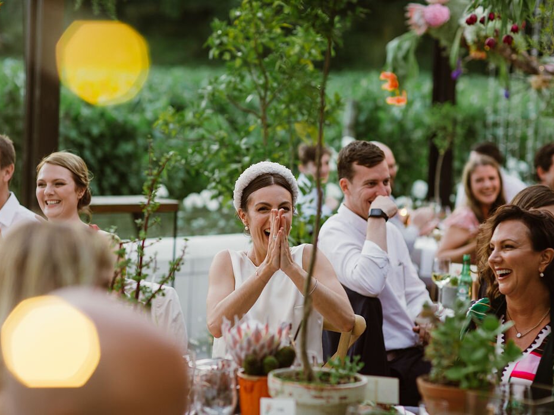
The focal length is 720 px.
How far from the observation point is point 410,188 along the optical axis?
351 inches

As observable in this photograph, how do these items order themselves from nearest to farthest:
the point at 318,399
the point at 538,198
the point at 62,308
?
the point at 62,308 → the point at 318,399 → the point at 538,198

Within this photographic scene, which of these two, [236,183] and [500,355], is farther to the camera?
[236,183]

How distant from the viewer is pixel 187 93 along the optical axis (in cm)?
840

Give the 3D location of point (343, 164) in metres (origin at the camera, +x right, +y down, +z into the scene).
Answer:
(0.32, -0.21, 3.44)

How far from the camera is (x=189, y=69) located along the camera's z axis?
11925 millimetres

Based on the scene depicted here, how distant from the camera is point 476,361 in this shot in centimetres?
151

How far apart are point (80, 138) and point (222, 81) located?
10.3 ft

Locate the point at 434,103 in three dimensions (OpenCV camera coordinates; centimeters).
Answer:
(149, -98, 677)

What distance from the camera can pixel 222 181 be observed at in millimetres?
4118

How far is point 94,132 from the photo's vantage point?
23.0 feet

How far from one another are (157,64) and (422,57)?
495 cm

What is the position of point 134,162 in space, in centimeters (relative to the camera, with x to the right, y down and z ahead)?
(-148, -47, 739)

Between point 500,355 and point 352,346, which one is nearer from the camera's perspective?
point 500,355

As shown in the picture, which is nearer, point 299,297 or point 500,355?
point 500,355

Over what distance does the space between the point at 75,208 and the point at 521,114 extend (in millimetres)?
6862

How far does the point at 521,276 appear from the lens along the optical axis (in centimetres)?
232

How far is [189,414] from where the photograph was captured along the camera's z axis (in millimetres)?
1689

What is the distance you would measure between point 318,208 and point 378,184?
1822 mm

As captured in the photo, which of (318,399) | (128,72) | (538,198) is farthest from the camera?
(128,72)

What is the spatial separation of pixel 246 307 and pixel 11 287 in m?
1.34

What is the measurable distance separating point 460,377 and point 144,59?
12.0 metres

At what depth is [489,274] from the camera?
2.48m
